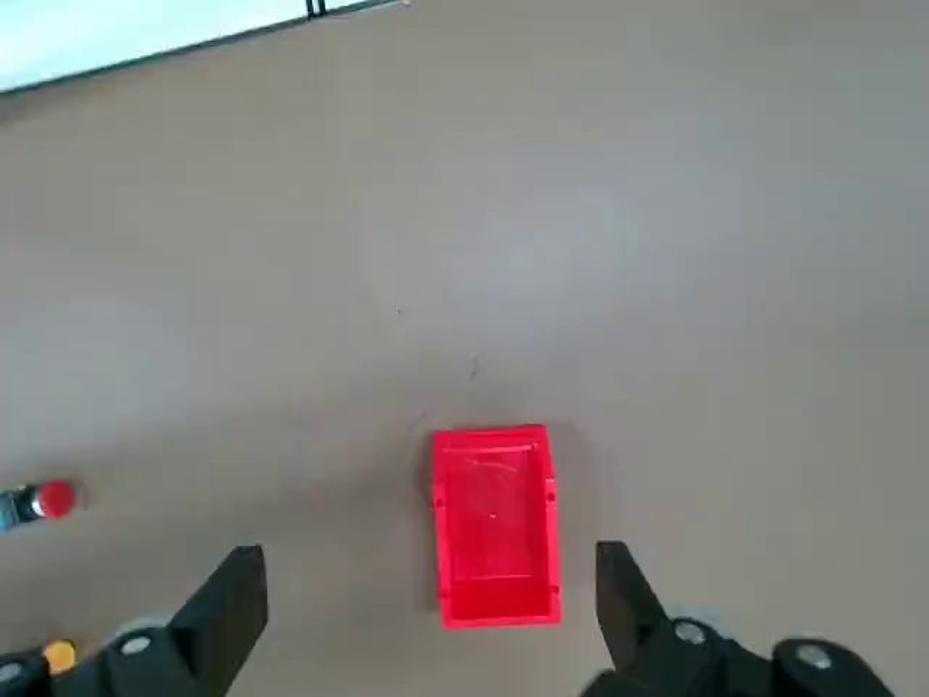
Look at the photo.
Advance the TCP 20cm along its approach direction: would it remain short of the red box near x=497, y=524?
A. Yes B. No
A.
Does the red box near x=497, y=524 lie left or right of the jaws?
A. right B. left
A.
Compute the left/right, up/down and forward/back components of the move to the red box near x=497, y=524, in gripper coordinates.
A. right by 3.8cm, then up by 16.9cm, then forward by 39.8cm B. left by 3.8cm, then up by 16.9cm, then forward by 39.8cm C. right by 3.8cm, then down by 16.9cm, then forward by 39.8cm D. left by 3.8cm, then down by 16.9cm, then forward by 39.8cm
C.
